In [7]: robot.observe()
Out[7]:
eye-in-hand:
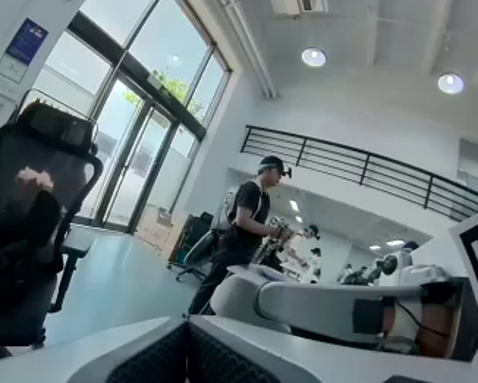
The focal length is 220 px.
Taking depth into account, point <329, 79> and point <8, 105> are 6.8 m apart.
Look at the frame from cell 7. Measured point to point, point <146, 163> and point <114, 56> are 1.9 m apart.
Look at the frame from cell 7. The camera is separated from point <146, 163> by 3.9 m.
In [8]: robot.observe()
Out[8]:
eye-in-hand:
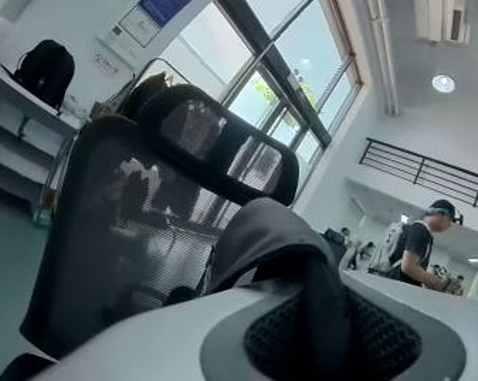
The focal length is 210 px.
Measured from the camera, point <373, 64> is 3.6 m away.
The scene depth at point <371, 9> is 2.6 m.
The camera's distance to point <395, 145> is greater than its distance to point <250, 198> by 3.9 m.
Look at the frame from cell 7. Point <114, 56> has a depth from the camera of 2.7 m.
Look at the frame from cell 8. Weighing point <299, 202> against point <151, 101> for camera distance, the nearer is point <151, 101>.
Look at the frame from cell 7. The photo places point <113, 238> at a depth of 3.3 m.
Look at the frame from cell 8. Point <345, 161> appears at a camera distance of 4.7 m.
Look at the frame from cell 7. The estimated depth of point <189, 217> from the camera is 3.6 m.
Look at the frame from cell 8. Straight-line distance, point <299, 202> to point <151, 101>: 4.3 m.
